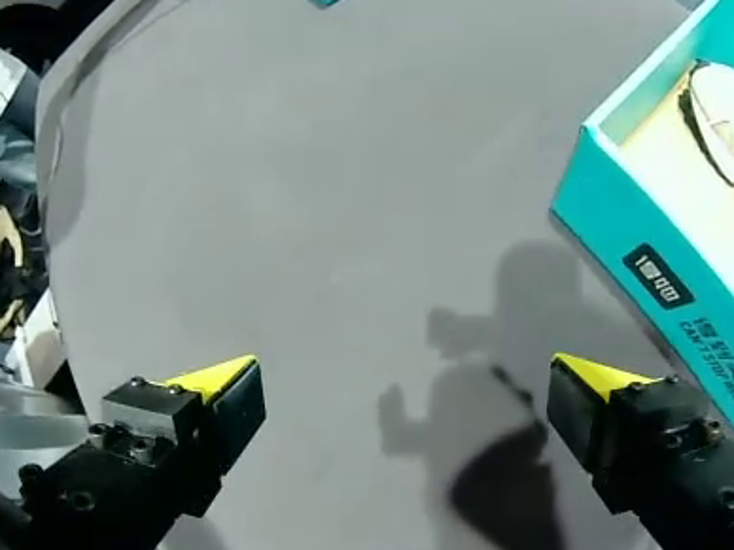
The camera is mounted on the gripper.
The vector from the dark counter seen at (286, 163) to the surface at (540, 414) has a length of 35.3 cm.
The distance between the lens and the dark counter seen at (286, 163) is 41.8 cm.
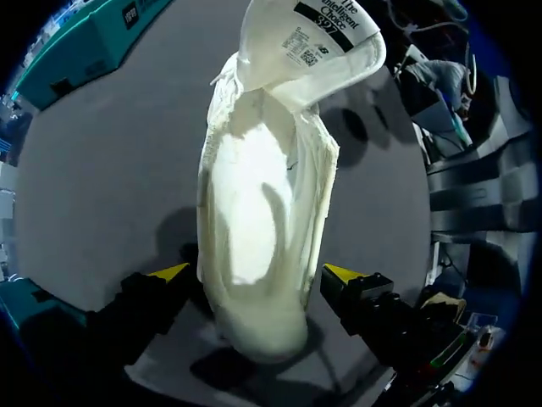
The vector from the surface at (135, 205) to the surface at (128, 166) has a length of 4.9 cm.
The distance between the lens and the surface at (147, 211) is 16.4 cm.
